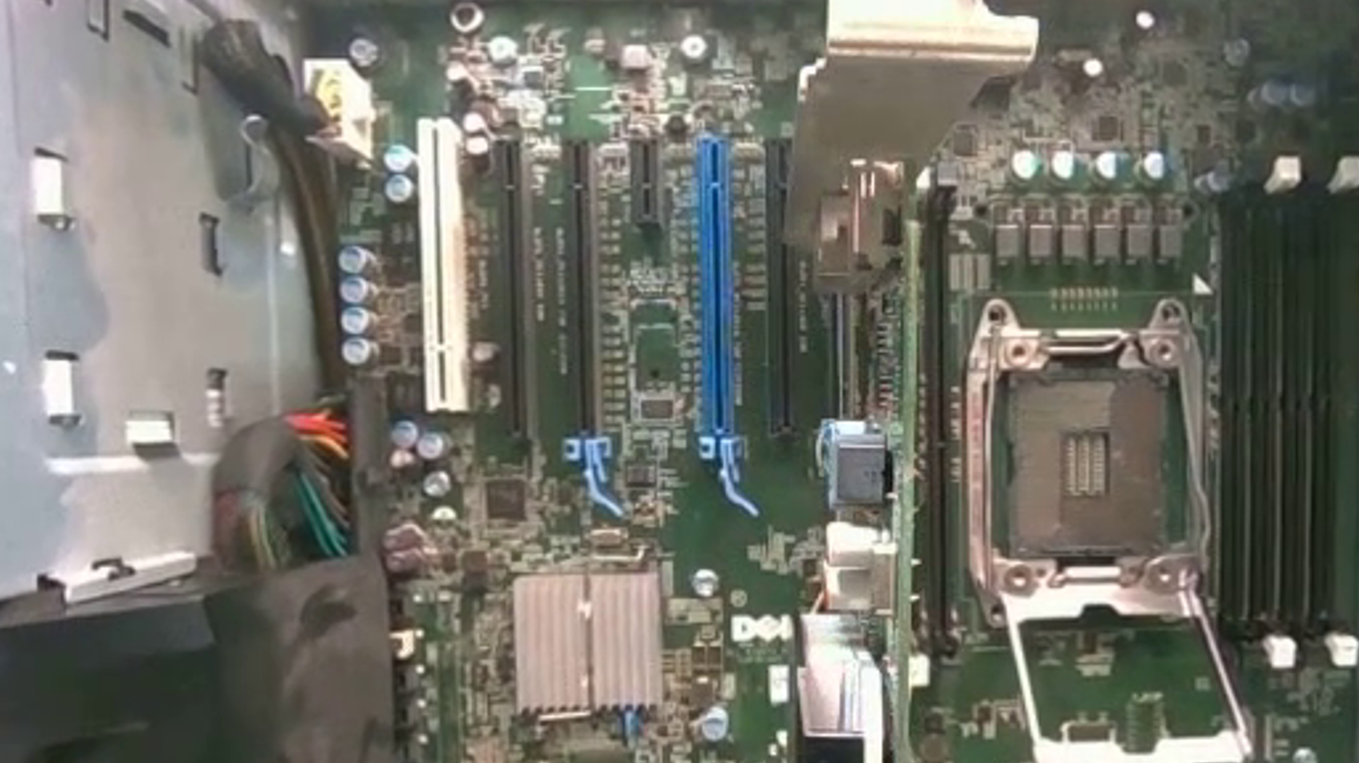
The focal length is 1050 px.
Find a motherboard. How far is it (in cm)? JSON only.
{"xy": [642, 417], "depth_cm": 32.4}
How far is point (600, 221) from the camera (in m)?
0.321
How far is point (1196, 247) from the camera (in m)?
0.330
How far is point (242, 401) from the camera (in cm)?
27.3
